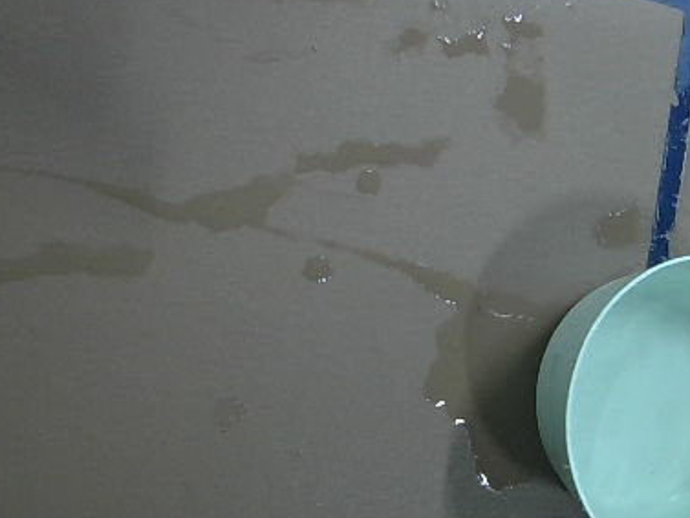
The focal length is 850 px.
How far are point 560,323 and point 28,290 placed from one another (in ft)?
0.643

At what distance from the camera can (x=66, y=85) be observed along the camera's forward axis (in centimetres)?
28.9

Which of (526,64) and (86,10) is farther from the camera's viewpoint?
(526,64)

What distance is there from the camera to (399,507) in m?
0.327

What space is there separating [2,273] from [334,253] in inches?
4.43

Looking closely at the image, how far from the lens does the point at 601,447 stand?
33.9 centimetres

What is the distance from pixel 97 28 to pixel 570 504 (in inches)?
10.09

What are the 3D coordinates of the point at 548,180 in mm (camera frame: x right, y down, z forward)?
(82, -32, 340)

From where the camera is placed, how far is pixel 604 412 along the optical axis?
13.36 inches

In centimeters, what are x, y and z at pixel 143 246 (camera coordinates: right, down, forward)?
(-6.9, -0.5, 29.8)

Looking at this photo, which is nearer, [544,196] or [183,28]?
[183,28]

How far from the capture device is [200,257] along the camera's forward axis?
0.304 meters

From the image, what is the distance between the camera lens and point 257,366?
1.018ft

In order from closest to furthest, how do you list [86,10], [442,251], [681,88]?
[86,10], [442,251], [681,88]

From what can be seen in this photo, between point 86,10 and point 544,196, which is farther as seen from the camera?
point 544,196

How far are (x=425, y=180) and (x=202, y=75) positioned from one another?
92 mm

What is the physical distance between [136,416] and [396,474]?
0.099m

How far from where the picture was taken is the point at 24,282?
288 millimetres

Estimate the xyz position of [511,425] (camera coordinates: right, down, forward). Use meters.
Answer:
(0.066, 0.066, 0.339)

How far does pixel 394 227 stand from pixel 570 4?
0.119m

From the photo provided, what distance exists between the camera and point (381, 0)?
31.8cm

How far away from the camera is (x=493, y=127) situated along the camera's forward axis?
332 millimetres

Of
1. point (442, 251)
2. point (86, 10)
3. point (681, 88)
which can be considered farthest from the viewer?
point (681, 88)
